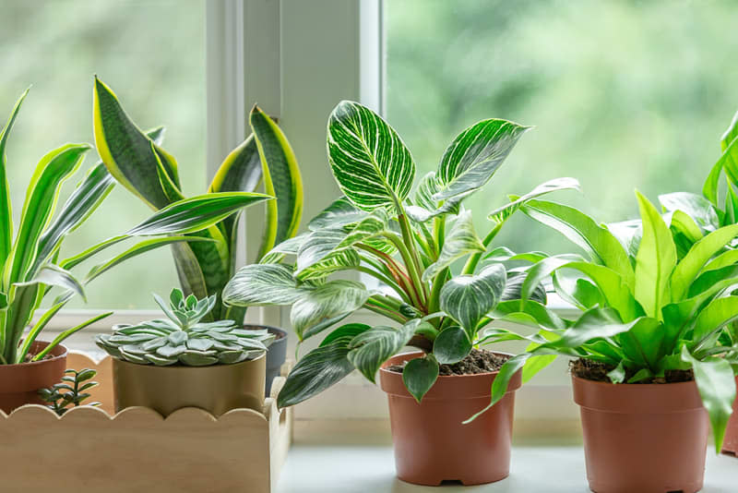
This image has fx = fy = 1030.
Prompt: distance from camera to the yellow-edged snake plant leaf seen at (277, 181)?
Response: 1010 mm

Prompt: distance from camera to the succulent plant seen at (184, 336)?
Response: 868 mm

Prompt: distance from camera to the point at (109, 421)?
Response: 860 mm

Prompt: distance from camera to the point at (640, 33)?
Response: 1157 mm

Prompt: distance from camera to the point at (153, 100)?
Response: 1205 mm

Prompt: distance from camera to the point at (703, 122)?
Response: 1156 mm

